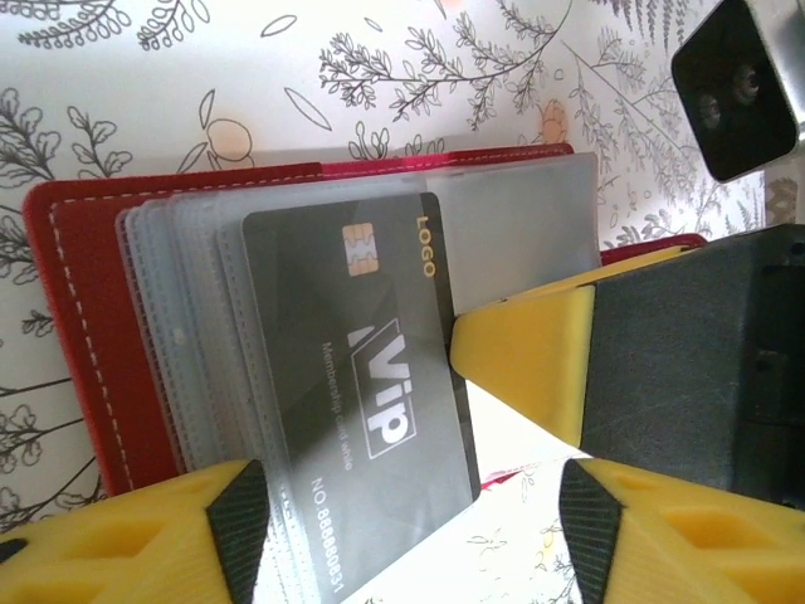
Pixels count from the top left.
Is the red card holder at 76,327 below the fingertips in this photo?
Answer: no
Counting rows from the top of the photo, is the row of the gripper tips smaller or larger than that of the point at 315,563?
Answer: smaller
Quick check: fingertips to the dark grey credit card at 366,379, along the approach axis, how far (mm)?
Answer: 23 millimeters
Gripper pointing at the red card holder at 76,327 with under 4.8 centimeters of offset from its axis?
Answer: no
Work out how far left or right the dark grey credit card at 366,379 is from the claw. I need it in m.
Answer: left by 0.011 meters
